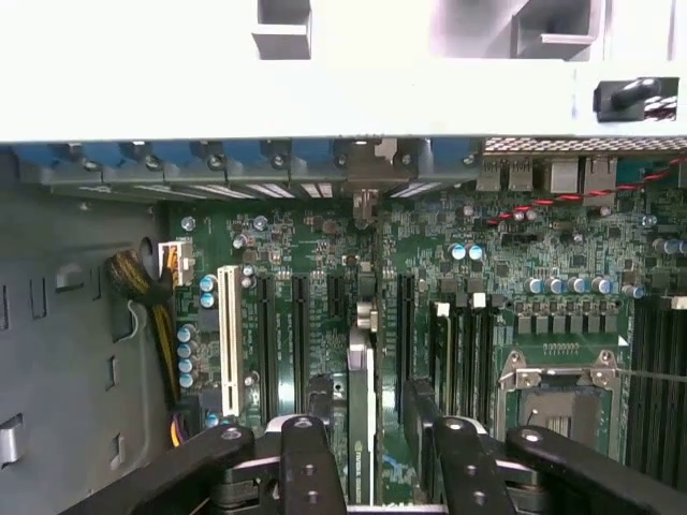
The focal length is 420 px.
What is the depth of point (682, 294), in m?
0.25
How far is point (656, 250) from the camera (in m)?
0.25
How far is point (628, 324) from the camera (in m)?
0.25
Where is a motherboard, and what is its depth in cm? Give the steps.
Pixel: (492, 287)
Opposite edges: (180, 367), (679, 302)
Size in pixels = √((679 − 180)² + (367 − 302)²) = 503 px
True size ≈ 28.8 cm
Distance = focal length × true size ÷ size in pixels = 420 × 28.8 ÷ 503 = 24.0 cm
